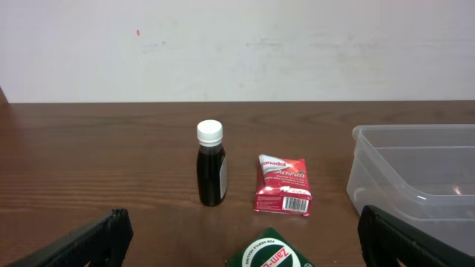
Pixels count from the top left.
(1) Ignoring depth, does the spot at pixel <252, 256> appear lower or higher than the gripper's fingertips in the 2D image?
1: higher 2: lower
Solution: 2
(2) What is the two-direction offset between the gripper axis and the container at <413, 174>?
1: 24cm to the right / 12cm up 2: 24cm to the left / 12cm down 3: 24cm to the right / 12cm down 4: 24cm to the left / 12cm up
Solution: 3
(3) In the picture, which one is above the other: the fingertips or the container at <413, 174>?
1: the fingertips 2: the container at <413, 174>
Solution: 2
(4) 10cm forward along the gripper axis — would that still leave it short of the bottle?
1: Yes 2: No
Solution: 1
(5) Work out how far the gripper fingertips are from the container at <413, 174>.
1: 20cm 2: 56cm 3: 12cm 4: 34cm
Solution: 4
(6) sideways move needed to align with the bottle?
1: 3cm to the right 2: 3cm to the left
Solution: 2
